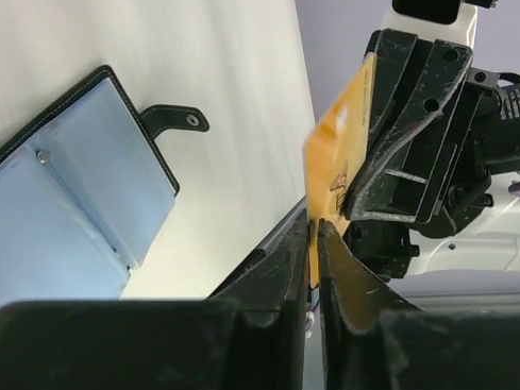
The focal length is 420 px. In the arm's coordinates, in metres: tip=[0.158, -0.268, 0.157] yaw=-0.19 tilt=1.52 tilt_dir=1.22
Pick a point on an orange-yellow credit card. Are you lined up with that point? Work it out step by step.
Orange-yellow credit card: at (336, 145)
Spot straight below the gripper: (23, 266)
Offset right in the picture ≈ -0.020 m, ignoring height (the point only appears right of the landing spot because of the viewpoint)
Offset up in the picture ≈ 0.021 m
Picture right, in the arm's axes = (cos(yaw), sin(yaw)) = (cos(-0.19), sin(-0.19)) = (0.982, -0.189)
Picture up, in the arm's axes = (-sin(yaw), cos(yaw)) = (0.189, 0.982)
Move = offset right · picture right + offset up · picture up = -0.020 · (0.982, -0.189) + 0.021 · (0.189, 0.982) = (-0.016, 0.024) m
Goal = tip + move = (0.158, -0.268) + (-0.016, 0.024) = (0.142, -0.244) m
Distance to move = √((-0.016)² + 0.024²) = 0.029 m
Lined up (within 0.02 m)? 0.029 ≥ 0.02, so no
